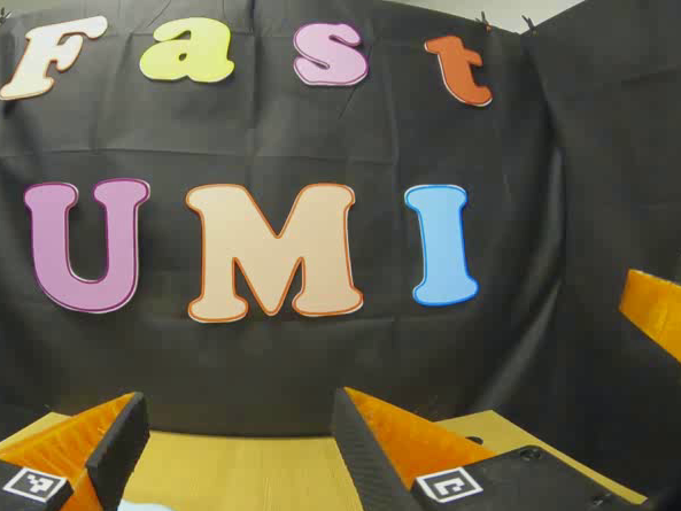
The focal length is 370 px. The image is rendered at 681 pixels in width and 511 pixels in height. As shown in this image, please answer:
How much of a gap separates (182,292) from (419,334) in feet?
1.65

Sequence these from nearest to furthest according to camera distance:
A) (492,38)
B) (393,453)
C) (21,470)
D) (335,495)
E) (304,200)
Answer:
(21,470), (393,453), (335,495), (304,200), (492,38)

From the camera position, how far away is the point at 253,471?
1.843 ft

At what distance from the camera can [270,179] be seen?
2.300 feet

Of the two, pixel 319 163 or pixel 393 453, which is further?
pixel 319 163

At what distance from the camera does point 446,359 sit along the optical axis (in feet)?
2.60

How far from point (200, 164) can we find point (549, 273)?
0.89 meters

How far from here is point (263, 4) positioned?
0.72 metres

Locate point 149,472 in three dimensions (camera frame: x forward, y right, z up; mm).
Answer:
(491, -306, -460)

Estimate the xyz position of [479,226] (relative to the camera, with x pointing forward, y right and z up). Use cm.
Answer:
(82.1, 33.1, 7.0)

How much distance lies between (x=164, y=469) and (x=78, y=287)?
0.45m

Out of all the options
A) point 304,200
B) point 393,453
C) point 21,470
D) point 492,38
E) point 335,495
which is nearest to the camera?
point 21,470

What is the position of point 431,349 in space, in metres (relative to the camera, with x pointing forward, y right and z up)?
(0.781, 0.210, -0.234)

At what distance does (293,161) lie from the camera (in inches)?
28.11

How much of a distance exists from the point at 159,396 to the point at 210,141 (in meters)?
0.62

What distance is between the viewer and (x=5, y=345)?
55.1cm

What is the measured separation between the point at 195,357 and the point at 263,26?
0.87m

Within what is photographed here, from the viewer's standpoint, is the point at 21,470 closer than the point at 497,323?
Yes

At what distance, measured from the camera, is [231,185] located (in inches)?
26.72

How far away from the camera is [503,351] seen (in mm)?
843

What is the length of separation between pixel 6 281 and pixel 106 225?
0.30 meters

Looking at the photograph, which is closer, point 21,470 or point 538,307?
point 21,470

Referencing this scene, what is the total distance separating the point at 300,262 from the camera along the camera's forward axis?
27.93 inches
